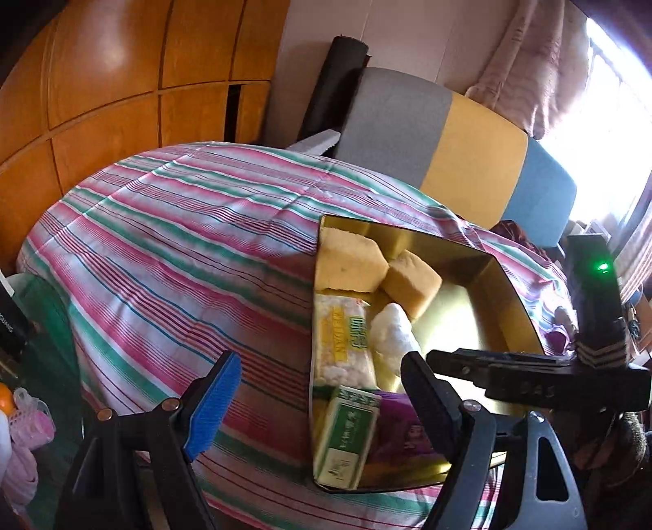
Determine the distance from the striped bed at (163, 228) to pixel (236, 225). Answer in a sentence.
As the crow flies, the striped bed at (163, 228) to pixel (236, 225) is 4.2 inches.
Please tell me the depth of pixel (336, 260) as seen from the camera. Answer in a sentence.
The range from the camera to pixel (336, 260) is 9.7 inches.
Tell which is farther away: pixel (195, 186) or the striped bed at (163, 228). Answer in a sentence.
Of pixel (195, 186) and the striped bed at (163, 228), the one with the larger depth is pixel (195, 186).
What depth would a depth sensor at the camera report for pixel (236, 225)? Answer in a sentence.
Pixel (236, 225) has a depth from the camera of 12.7 inches.
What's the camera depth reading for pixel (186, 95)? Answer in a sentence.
Pixel (186, 95) lies at roughly 23.0 inches from the camera.
